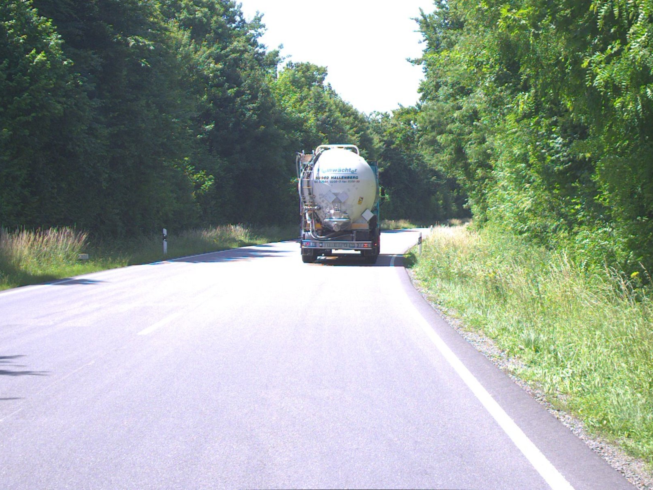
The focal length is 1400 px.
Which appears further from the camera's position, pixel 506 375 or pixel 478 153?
pixel 478 153

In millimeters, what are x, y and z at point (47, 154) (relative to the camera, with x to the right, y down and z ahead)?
(-9586, -3079, 48260)

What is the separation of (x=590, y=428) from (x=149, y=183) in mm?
53265

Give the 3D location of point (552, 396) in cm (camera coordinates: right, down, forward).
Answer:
(203, 135, 1255)

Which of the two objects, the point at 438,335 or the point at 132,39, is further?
the point at 132,39

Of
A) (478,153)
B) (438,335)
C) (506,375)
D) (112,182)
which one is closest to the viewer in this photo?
(506,375)

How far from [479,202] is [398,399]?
191ft

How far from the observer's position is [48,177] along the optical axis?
155ft

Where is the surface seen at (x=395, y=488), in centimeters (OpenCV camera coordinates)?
(40, 139, 803)

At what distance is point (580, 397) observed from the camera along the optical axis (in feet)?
41.5

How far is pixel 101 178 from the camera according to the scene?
163 feet

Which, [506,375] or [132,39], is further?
[132,39]

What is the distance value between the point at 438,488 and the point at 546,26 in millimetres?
14269

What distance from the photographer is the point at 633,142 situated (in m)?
23.9

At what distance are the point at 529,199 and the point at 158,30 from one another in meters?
22.2

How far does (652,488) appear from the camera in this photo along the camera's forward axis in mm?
8343

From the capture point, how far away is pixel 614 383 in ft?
39.8

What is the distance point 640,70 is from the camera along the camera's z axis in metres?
19.0

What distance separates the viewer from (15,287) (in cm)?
2853

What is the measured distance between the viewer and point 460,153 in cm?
7593

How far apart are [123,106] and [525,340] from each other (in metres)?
39.9

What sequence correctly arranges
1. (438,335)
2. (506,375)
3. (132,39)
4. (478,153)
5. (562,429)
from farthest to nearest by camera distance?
(478,153) → (132,39) → (438,335) → (506,375) → (562,429)

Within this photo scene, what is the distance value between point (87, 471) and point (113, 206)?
49.9 meters
